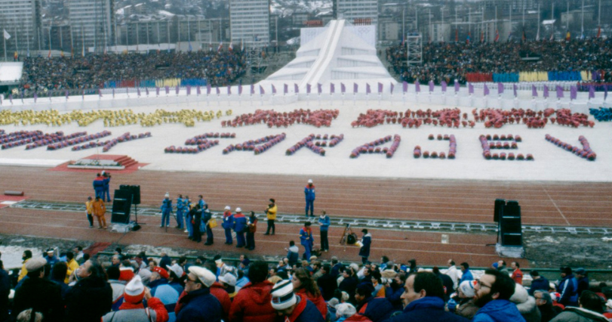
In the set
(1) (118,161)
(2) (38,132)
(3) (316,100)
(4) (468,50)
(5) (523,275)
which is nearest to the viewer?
(5) (523,275)

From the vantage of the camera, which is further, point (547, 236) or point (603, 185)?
point (603, 185)

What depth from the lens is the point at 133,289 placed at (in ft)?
15.6

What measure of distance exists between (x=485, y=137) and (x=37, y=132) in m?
25.7

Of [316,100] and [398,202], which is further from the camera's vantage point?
[316,100]

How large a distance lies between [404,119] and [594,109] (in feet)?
36.9

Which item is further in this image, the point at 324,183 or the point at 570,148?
the point at 570,148

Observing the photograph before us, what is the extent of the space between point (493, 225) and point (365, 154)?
1115cm

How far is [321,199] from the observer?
18365 millimetres

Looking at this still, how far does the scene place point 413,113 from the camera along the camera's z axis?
37.2 meters

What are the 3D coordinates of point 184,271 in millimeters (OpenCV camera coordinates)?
(-1448, 1316, 6589)

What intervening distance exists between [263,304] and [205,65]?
230ft

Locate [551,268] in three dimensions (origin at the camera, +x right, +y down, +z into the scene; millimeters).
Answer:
(5115, 2243, 12302)

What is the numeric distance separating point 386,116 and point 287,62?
43.1m

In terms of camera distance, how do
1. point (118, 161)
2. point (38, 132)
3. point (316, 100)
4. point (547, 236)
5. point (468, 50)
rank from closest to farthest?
point (547, 236) → point (118, 161) → point (38, 132) → point (316, 100) → point (468, 50)

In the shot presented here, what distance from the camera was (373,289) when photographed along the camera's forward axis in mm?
6669

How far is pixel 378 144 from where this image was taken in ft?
92.1

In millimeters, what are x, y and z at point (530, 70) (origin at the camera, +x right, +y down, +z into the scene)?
(23323, -9453, 60124)

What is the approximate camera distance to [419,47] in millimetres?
67816

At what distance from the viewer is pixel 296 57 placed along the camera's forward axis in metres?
76.9

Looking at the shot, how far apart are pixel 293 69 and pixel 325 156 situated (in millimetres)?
43785

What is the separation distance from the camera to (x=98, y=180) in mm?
16690

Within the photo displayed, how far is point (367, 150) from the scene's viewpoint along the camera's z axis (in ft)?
86.8
